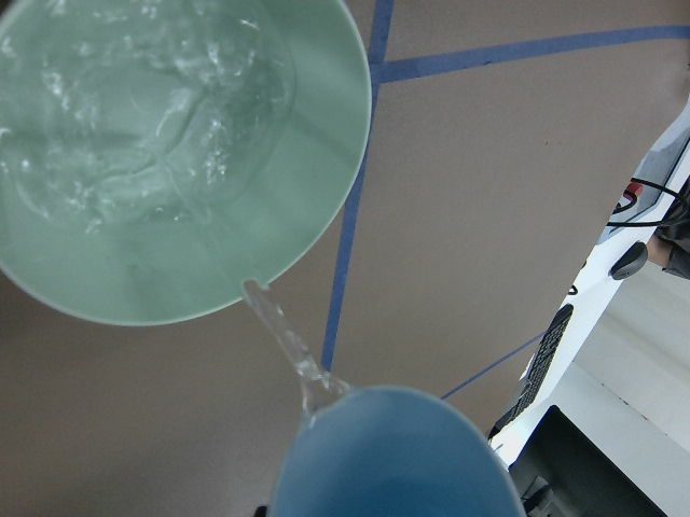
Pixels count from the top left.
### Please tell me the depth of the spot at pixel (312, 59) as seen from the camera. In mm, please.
165 mm

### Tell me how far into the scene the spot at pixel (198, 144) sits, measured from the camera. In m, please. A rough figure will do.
0.18 m

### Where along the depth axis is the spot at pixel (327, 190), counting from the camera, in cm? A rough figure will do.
19 cm

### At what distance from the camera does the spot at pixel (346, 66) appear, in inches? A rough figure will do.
6 in

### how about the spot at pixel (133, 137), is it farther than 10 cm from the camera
Yes

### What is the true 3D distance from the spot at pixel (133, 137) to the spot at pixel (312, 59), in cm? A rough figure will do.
7 cm

